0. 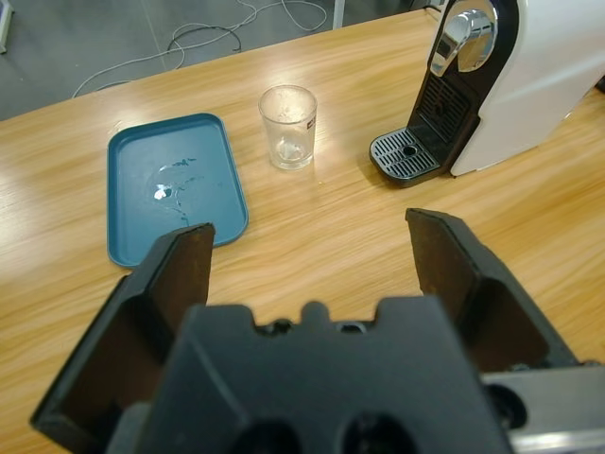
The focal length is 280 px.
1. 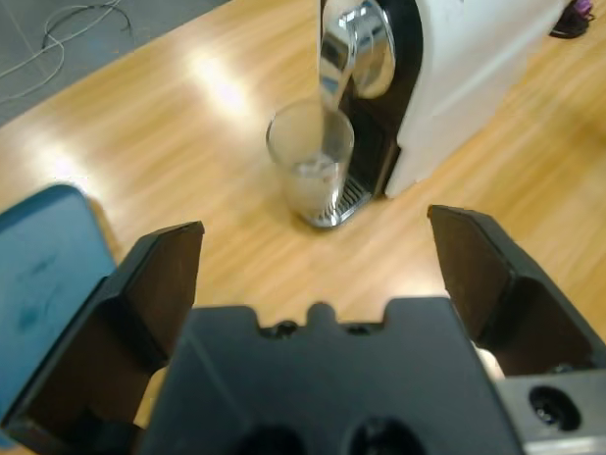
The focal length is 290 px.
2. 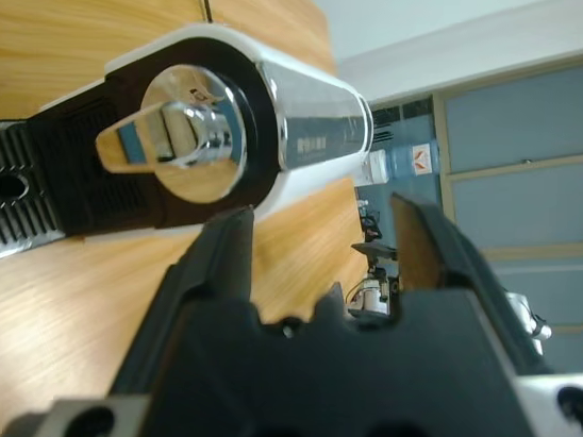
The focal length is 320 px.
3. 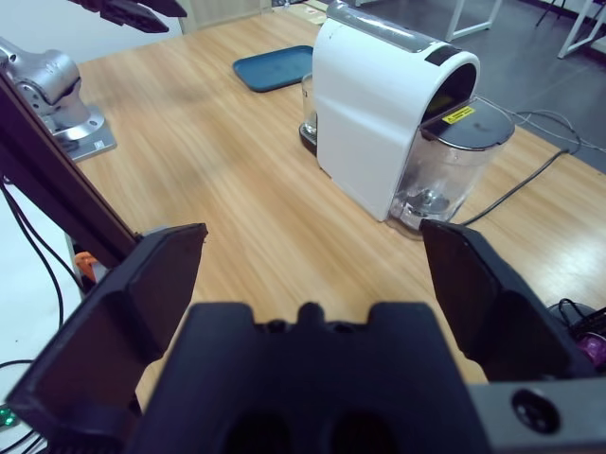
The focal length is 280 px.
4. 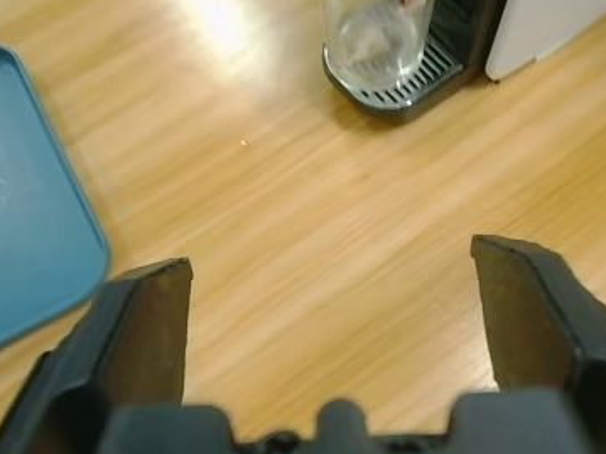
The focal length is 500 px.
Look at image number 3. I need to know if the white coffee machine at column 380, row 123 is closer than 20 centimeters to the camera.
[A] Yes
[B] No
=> B
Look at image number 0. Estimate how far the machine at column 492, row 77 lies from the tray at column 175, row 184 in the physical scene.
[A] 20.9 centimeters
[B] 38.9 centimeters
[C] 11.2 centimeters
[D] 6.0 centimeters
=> B
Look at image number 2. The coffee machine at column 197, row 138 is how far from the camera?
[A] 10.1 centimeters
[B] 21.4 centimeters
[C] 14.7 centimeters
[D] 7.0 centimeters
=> C
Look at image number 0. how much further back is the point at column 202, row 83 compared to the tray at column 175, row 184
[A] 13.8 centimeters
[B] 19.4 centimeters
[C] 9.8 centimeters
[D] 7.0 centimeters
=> C
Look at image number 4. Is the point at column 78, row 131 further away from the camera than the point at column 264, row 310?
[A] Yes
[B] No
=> A
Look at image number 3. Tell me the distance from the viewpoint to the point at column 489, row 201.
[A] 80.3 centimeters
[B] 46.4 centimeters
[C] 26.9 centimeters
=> B
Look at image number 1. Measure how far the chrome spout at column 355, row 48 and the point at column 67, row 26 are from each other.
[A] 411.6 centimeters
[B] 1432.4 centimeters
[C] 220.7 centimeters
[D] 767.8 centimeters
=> C
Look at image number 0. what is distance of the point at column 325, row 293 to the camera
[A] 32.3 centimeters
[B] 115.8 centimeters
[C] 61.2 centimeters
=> A
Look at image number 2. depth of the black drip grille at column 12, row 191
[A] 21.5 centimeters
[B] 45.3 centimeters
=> A
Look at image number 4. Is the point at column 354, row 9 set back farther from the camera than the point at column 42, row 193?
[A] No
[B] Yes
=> A
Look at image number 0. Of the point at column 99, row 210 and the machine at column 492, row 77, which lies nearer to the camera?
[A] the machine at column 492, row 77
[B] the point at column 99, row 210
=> A
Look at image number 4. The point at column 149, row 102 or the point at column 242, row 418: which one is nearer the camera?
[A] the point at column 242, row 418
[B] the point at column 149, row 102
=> A
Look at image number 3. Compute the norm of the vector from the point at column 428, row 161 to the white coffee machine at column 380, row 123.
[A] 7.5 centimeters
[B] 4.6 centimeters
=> A
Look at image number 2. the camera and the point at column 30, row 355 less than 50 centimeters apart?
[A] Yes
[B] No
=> A
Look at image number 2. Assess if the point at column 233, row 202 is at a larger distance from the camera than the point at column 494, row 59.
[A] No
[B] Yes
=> A
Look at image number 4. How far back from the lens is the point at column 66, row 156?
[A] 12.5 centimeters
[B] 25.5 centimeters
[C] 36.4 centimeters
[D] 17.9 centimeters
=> C
